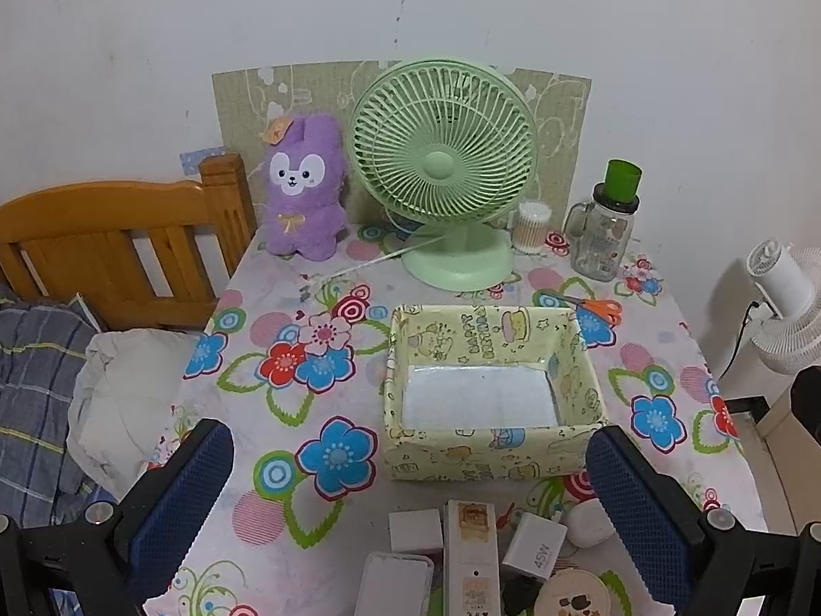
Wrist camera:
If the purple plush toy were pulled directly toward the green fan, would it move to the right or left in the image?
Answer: right
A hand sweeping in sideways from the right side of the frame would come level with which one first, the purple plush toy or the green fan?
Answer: the green fan
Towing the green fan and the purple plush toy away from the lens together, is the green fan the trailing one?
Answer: yes
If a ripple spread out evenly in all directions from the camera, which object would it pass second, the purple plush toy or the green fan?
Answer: the purple plush toy
